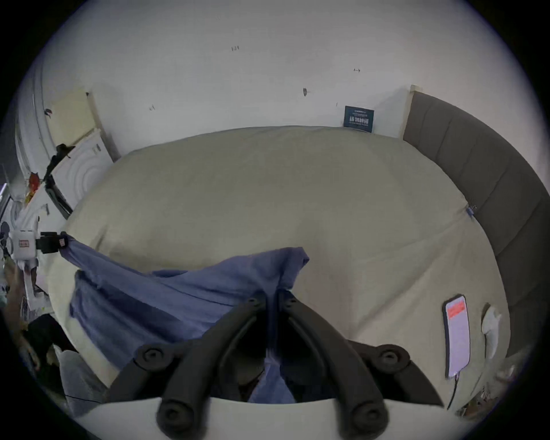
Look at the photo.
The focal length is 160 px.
1. Which is at a greater distance from the camera, point (x=402, y=188) or point (x=284, y=131)?
Point (x=284, y=131)
2. Which is at a greater distance from the camera, point (x=168, y=129) or point (x=346, y=104)?
Point (x=168, y=129)
3. Which is at a greater distance from the camera, point (x=390, y=115) or point (x=326, y=342)?
Point (x=390, y=115)
4. What's the z-distance of point (x=151, y=139) from the camera (cm)?
Approximately 87.6 centimetres
5. Based on this photo, what's the distance between point (x=346, y=104) and point (x=151, y=139) (cm)?
Approximately 131.0 centimetres
6. What distance separates point (x=284, y=131) from point (x=390, y=115) (cm)?
Approximately 65.1 centimetres
